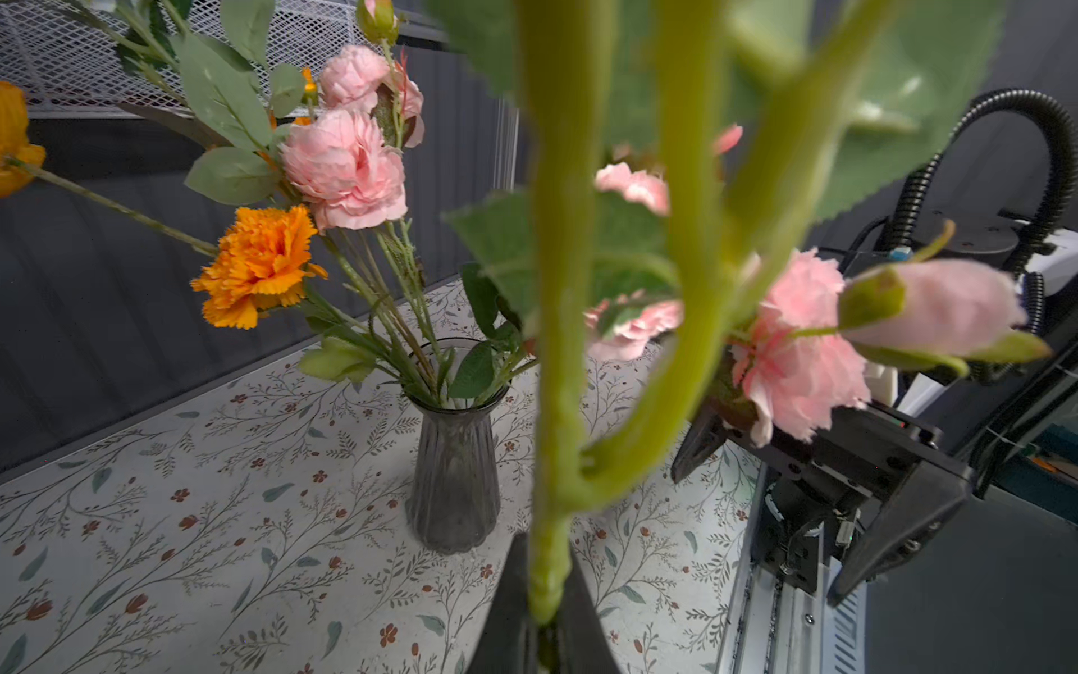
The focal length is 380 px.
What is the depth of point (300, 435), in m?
0.515
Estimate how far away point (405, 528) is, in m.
0.439
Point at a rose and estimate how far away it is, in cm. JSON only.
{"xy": [342, 167], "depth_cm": 21.7}
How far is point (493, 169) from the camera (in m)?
0.917
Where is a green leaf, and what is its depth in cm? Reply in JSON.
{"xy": [245, 40], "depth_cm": 22.0}
